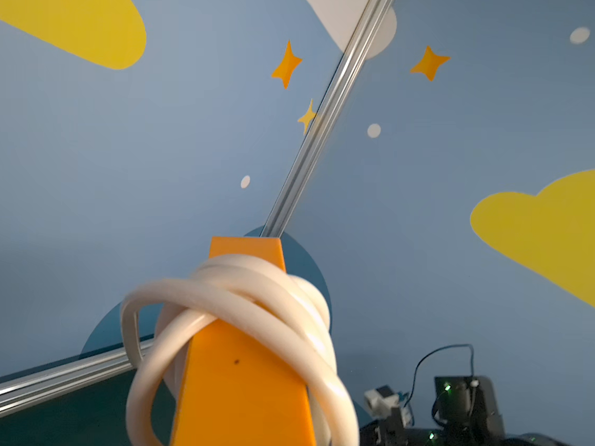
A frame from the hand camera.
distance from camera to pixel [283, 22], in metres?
0.555 m

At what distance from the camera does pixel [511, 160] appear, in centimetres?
65.7 cm

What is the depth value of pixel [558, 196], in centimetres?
63.3 cm

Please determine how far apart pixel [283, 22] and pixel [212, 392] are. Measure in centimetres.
56.5 cm

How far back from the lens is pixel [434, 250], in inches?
27.3 in

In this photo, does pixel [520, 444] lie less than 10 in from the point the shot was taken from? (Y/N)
N

